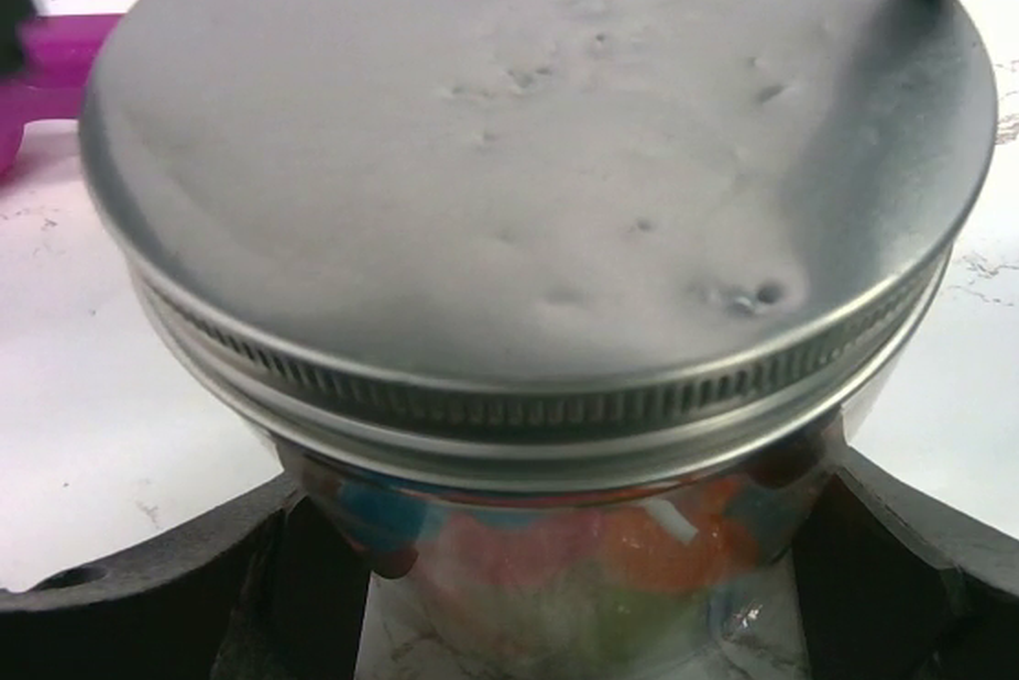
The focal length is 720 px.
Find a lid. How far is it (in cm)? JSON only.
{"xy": [523, 198], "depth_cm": 5.6}
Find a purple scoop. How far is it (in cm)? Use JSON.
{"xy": [63, 43], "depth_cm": 19.0}
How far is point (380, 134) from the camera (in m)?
0.06
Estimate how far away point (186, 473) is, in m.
0.15
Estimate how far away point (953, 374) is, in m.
0.15
